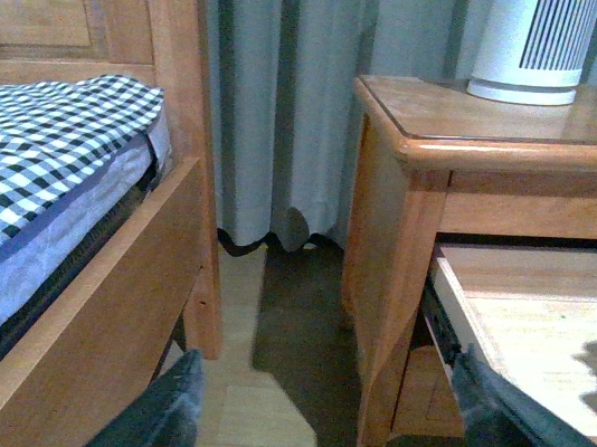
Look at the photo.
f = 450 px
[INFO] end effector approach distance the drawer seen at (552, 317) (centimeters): 22
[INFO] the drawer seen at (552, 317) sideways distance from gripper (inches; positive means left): -8
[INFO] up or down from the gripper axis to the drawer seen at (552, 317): down
